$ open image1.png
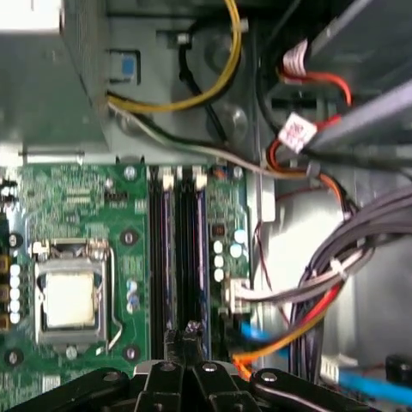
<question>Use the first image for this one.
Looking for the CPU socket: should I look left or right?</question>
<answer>left</answer>
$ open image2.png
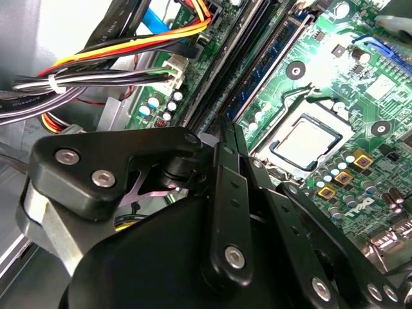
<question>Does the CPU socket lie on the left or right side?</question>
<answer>right</answer>
